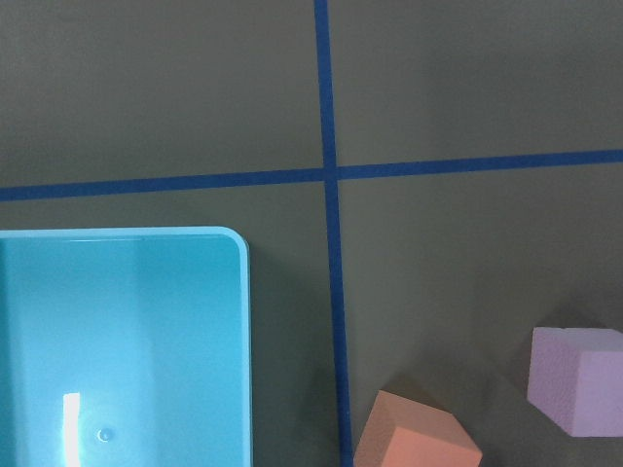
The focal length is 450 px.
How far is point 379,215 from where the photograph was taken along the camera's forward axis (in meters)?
0.35

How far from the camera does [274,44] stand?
13.34 inches

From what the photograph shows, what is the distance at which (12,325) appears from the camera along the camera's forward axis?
0.34 m

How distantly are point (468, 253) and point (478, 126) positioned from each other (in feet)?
0.32

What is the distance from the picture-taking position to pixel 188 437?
1.138 feet

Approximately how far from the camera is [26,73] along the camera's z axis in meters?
0.33

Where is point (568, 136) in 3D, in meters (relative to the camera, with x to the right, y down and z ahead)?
(0.200, -0.077, 0.352)

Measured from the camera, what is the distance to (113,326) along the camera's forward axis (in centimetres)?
34.2

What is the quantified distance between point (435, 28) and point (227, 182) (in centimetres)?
19.7

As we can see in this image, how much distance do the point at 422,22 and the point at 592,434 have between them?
31.5 cm

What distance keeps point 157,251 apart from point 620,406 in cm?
34.0

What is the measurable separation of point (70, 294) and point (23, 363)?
6.4 centimetres

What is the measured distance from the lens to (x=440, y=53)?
344 millimetres

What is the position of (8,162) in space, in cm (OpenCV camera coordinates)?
(-22.7, -5.4, 33.7)

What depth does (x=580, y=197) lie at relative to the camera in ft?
1.17

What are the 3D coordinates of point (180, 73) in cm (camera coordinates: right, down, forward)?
(-9.8, -12.1, 33.8)

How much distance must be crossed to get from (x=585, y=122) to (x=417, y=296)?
0.19 meters

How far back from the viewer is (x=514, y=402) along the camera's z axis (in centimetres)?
36.1
